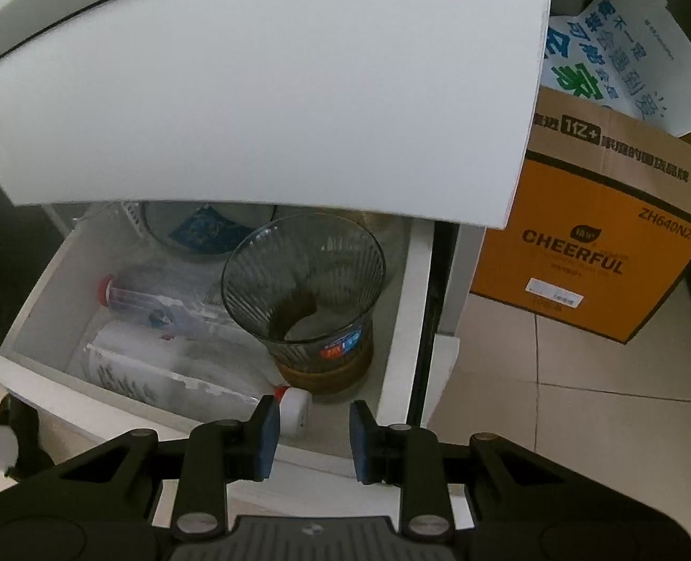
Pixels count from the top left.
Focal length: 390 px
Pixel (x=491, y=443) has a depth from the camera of 8.6 cm.
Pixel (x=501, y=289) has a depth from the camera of 62.5 cm.
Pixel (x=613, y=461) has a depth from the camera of 47.0 cm.
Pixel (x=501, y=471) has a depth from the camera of 7.2 cm.
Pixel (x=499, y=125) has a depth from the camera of 14.2 cm.
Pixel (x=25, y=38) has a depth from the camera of 12.8 cm.
